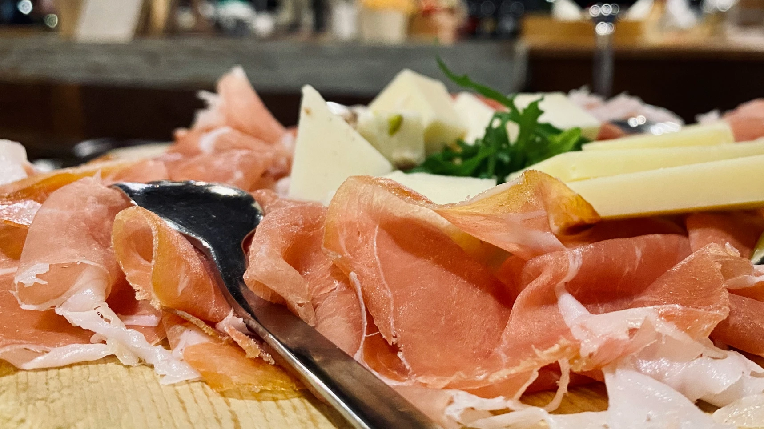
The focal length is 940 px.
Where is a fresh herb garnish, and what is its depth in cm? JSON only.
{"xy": [500, 142], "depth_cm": 24.8}
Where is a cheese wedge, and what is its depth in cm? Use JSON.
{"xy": [649, 158], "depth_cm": 21.8}
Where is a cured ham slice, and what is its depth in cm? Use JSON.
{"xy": [546, 316], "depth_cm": 18.1}
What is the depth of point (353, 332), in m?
0.180
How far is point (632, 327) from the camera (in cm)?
17.1
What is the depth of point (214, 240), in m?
0.200
